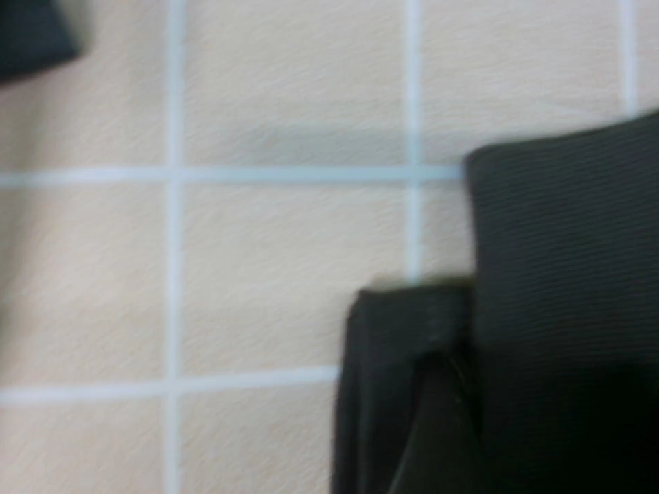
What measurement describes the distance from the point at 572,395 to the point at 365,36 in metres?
0.079

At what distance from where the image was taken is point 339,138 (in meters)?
0.118

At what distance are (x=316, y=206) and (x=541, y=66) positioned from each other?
5.4 cm

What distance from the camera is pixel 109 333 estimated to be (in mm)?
110

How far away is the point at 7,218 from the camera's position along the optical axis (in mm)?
109

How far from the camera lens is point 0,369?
0.107 meters

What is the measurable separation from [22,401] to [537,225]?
3.93 inches

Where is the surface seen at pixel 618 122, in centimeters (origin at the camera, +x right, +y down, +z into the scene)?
(5.8, -2.5, 12.6)

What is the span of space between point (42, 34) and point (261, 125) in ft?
0.133

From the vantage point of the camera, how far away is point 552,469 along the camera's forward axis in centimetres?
11.6

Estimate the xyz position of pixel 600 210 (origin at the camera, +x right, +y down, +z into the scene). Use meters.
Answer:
(0.053, -0.007, 0.123)

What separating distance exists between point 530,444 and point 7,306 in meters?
0.097

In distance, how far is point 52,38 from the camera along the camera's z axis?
0.359 feet

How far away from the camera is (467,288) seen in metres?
0.119

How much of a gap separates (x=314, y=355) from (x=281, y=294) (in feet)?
0.042

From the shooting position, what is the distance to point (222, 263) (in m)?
0.114

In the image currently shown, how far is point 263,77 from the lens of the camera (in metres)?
0.118

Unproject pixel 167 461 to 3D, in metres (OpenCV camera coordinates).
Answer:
(-0.029, 0.038, 0.110)
